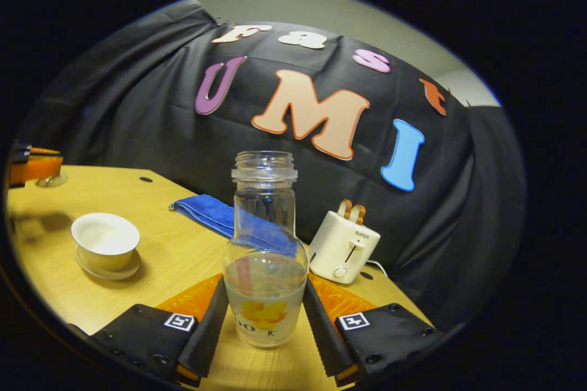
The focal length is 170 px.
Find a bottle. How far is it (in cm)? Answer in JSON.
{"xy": [265, 228], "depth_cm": 9.4}
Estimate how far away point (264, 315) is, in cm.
8.8
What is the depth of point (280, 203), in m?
0.09
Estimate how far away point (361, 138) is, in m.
0.49
